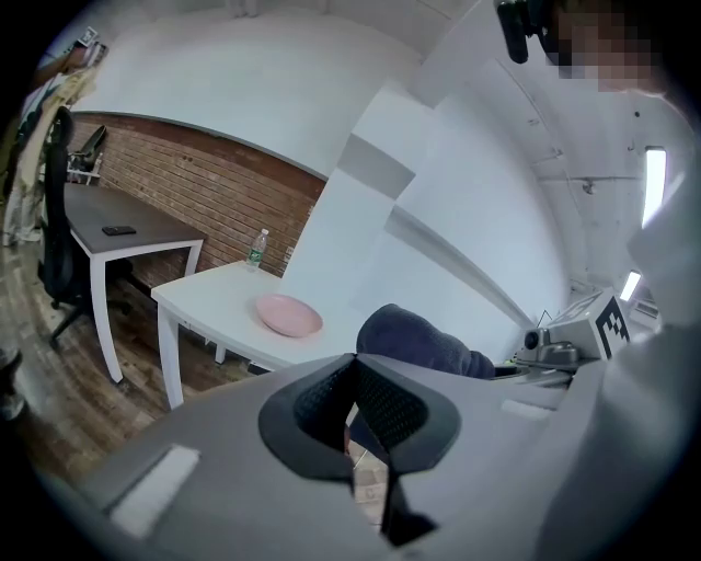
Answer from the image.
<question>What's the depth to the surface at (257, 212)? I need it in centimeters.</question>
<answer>That's 98.3 centimeters.</answer>
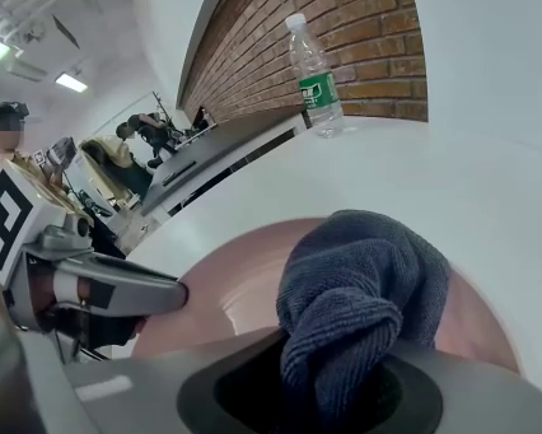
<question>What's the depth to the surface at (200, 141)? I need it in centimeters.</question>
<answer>That's 136.3 centimeters.</answer>
